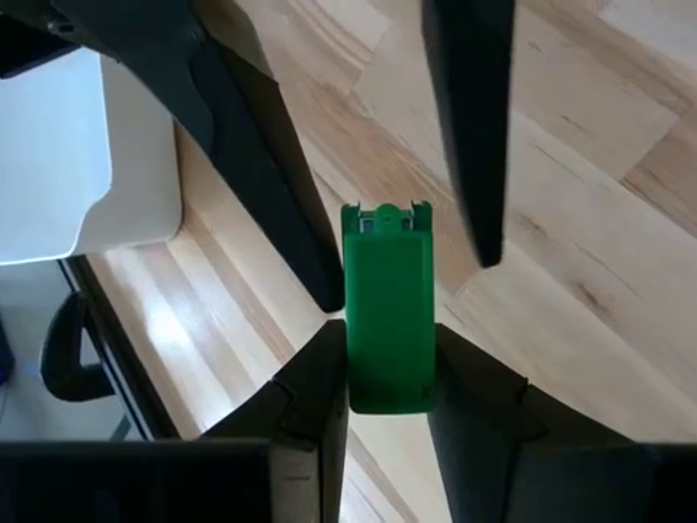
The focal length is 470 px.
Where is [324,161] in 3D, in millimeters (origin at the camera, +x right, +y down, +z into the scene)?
(-14, -57, 270)

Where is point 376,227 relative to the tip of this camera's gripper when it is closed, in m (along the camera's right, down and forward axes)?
(-0.006, -0.026, -0.025)

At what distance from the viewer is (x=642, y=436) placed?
0.574ft

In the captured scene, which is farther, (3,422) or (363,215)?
(3,422)

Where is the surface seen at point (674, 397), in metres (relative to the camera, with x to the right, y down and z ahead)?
(0.119, 0.050, 0.169)

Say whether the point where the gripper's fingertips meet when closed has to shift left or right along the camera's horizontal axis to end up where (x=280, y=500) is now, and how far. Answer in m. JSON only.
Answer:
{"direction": "left", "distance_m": 0.017}

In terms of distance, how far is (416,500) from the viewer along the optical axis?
0.234m

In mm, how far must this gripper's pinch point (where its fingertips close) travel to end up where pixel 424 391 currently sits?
24

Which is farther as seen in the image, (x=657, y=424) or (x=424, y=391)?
(x=657, y=424)

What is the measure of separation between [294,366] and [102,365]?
376 mm

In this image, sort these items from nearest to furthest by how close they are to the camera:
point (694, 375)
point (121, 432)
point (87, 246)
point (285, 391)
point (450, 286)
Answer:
point (285, 391) → point (694, 375) → point (450, 286) → point (87, 246) → point (121, 432)

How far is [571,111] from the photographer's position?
19.0 cm

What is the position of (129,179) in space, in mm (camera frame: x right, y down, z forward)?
(-144, -54, 312)

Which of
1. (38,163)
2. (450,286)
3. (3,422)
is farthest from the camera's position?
(3,422)

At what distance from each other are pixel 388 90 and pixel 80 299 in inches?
12.77

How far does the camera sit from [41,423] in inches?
103.27

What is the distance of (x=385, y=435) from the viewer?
9.64 inches

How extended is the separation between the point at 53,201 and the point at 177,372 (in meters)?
0.184

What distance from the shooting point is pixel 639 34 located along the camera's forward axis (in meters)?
0.175

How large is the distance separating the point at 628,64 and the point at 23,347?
334.1cm

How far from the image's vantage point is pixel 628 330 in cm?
17.8

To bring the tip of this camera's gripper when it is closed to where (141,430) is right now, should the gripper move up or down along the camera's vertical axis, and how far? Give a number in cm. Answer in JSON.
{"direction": "down", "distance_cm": 10.9}

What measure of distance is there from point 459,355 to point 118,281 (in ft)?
1.298

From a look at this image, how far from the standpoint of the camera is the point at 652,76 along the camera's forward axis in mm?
173

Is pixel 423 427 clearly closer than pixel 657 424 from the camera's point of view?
No

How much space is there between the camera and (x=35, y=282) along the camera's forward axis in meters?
2.654

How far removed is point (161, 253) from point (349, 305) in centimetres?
32.1
